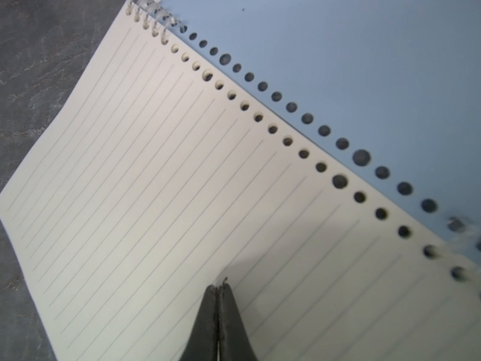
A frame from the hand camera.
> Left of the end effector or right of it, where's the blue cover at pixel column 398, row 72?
right
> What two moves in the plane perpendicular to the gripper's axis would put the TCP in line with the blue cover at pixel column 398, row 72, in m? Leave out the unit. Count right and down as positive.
[0.074, -0.088]
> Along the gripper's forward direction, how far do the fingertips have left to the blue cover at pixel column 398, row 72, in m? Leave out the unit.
0.031
